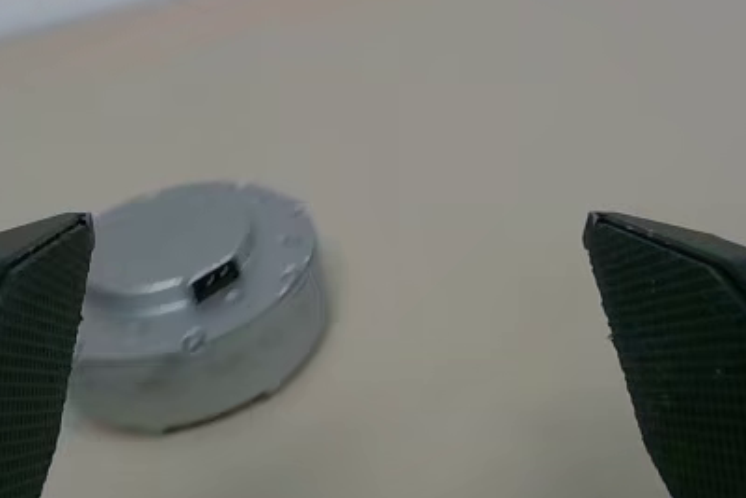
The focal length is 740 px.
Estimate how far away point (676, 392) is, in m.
0.080
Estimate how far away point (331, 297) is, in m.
0.222
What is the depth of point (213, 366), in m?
0.181
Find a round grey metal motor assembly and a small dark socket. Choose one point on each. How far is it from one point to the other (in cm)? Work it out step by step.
Round grey metal motor assembly: pixel (207, 312), depth ~ 18.6 cm
Small dark socket: pixel (224, 275), depth ~ 19.2 cm
Difference across the image ~ 0.9 cm
Depth difference = 19.2 - 18.6 = 0.6 cm
Total distance = sqrt(difference across the image**2 + depth difference**2) = sqrt(0.9**2 + 0.6**2) = 1.1 cm
